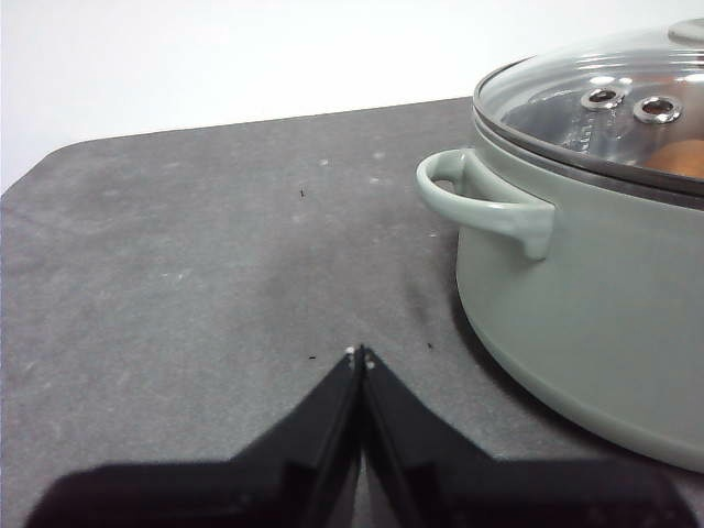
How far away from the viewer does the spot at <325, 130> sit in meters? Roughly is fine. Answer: Close to 0.68 m.
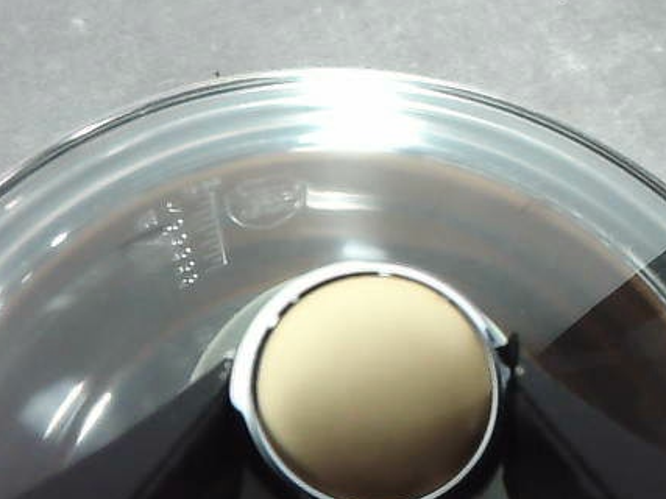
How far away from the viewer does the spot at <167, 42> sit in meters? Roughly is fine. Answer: Close to 0.42 m.
